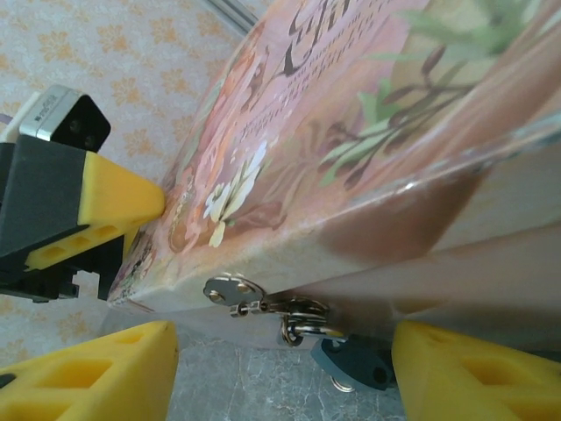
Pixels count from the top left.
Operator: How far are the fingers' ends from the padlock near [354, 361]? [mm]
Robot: 32
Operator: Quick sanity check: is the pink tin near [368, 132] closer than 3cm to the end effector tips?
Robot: no
